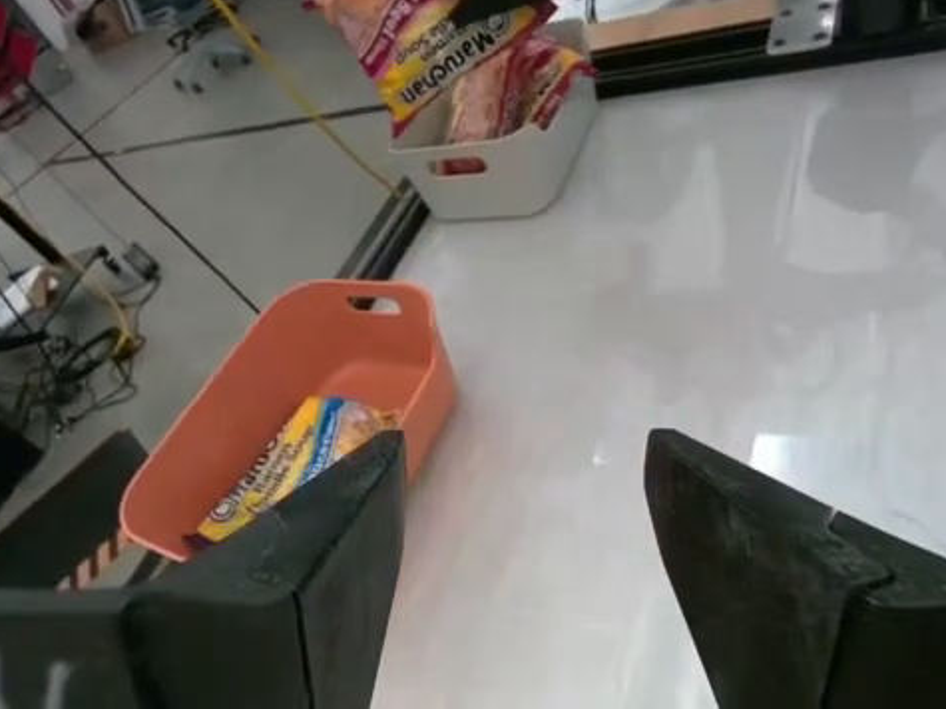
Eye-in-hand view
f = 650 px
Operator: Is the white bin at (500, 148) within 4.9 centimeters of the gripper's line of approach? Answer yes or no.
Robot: yes
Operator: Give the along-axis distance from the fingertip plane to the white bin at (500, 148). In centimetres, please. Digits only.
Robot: 42.7
